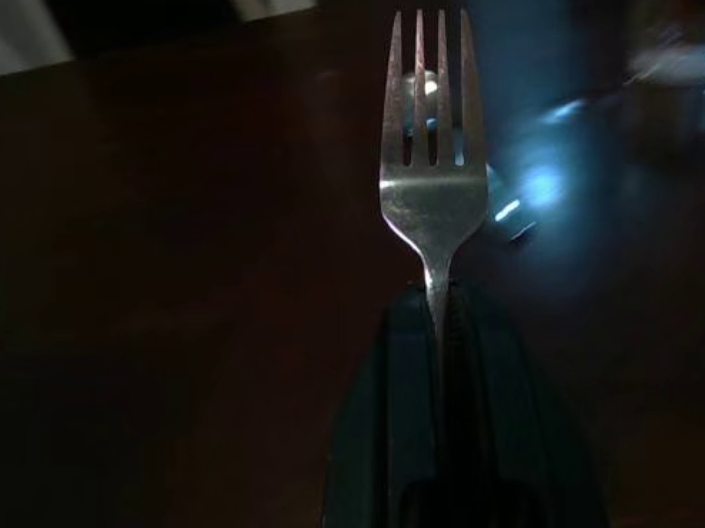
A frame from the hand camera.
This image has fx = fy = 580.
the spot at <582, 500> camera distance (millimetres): 68
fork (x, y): <430, 169>
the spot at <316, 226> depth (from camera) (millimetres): 333
